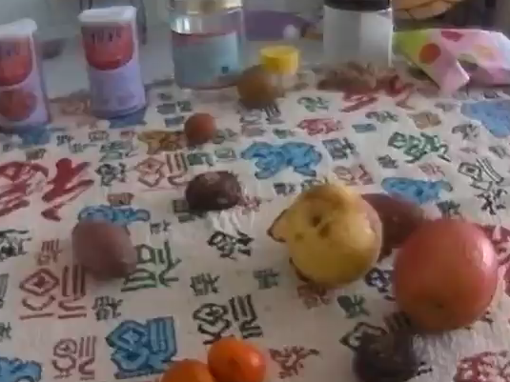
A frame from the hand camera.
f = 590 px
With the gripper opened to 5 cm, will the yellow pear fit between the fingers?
No.
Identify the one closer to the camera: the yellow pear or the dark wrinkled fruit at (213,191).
yellow pear
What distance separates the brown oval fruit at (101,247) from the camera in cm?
39.3
